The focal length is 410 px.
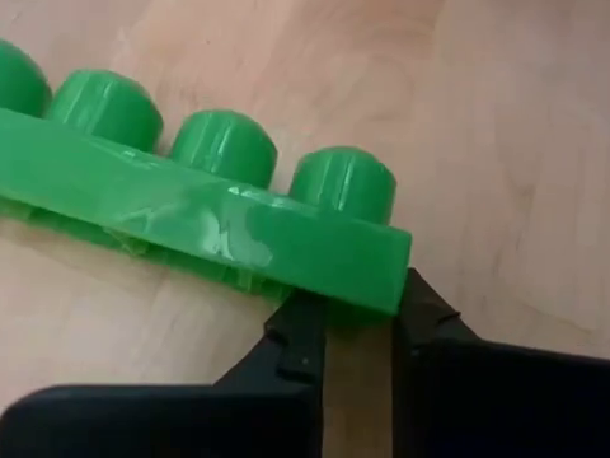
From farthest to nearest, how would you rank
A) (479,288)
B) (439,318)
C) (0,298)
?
(479,288), (0,298), (439,318)

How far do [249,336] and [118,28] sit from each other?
4.21 inches

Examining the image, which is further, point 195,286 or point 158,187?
point 195,286

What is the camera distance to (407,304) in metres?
0.085

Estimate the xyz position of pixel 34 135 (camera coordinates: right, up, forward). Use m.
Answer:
(-0.055, 0.019, 0.080)

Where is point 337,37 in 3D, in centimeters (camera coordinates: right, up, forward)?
(1.1, 6.5, 14.2)

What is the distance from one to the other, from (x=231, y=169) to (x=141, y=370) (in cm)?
5.6

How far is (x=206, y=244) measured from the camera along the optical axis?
0.266 feet

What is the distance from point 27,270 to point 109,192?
0.045 metres

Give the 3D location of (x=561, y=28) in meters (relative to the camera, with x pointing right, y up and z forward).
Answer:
(0.094, 0.074, 0.158)

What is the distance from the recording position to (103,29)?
0.423ft

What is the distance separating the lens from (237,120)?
3.74 inches

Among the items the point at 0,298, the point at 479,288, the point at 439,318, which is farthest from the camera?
the point at 479,288

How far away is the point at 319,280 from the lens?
0.272 ft

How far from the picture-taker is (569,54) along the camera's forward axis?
0.155 meters

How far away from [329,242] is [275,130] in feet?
0.184

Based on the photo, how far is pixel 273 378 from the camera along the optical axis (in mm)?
61

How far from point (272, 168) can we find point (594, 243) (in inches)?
4.05

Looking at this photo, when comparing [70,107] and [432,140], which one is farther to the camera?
[432,140]

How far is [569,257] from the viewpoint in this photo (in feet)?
0.424

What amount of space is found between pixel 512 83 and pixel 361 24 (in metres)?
0.056

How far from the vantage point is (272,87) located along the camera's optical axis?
0.432ft

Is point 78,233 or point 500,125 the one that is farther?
point 500,125
